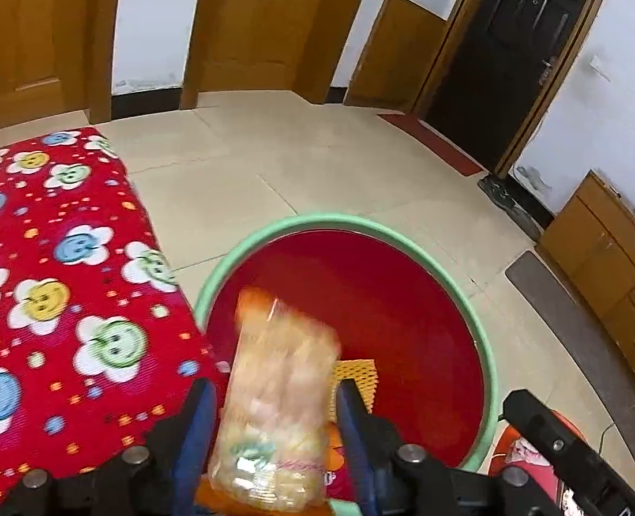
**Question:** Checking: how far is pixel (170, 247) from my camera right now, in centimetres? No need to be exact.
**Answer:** 96 cm.

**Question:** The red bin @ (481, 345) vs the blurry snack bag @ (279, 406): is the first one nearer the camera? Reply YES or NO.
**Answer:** NO.

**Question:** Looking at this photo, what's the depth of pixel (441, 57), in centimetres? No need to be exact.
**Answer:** 231 cm.

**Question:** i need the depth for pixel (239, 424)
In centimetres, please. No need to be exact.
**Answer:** 10 cm.

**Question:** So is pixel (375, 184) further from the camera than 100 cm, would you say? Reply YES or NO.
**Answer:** YES.

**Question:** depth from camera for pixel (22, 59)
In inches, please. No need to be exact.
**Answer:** 38 in.

